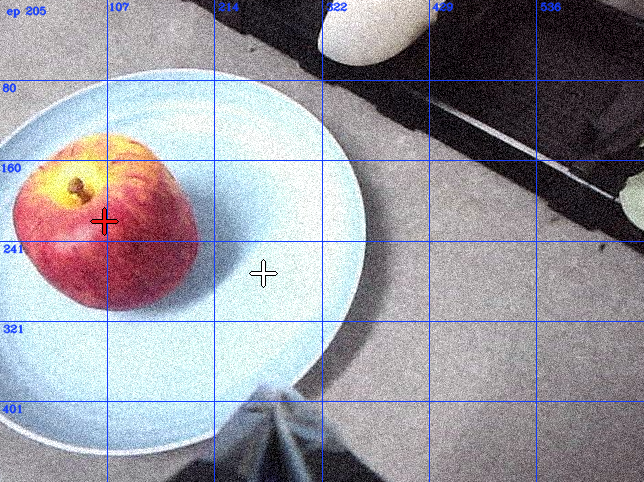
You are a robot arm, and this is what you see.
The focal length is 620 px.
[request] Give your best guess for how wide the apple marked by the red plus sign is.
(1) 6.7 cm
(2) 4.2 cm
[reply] (1) 6.7 cm
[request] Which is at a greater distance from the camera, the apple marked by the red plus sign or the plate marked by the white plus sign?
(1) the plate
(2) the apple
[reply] (1) the plate
